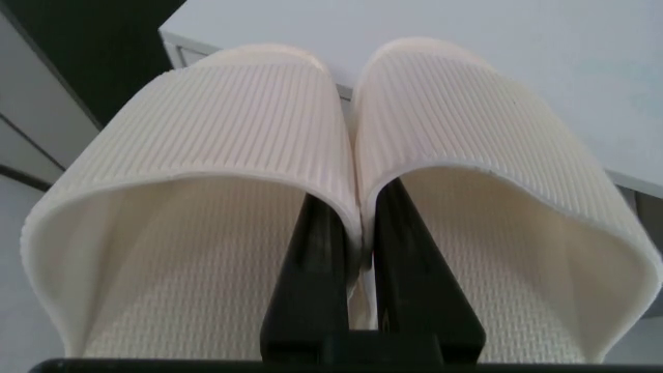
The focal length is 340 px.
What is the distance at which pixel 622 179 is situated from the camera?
0.829 ft

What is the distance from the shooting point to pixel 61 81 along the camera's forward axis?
1.394 ft

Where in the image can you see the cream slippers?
(207, 135)

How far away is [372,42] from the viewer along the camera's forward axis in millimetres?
317

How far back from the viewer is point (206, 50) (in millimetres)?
303
